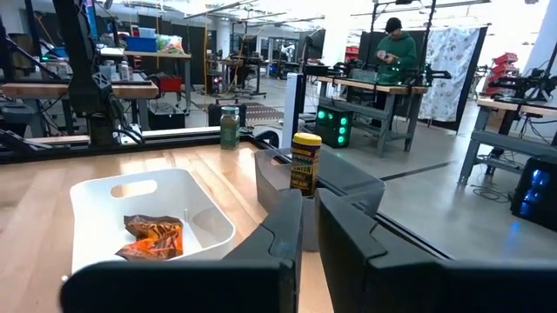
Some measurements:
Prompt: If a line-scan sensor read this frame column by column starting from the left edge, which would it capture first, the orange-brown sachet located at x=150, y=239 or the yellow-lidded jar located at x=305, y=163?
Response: The orange-brown sachet

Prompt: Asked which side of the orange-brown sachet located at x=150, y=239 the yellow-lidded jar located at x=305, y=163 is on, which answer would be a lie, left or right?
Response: Left

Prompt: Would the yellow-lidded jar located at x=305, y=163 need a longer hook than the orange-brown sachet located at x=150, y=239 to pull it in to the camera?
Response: Yes

